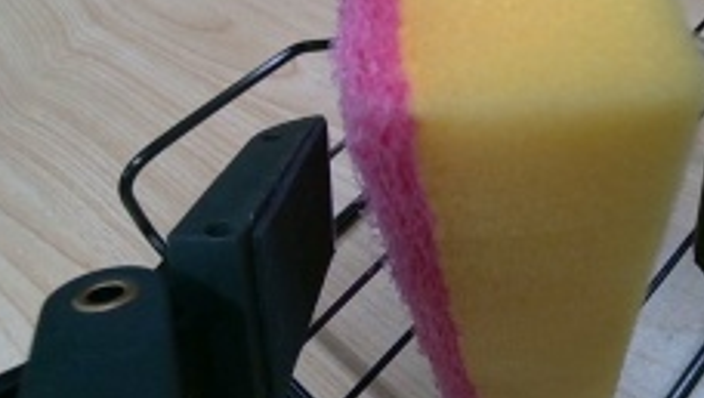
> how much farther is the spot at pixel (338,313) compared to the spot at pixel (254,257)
Approximately 13 centimetres
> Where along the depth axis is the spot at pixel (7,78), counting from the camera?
Approximately 29 centimetres
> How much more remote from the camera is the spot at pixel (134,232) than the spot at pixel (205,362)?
Approximately 16 centimetres
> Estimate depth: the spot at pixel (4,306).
Approximately 23 centimetres
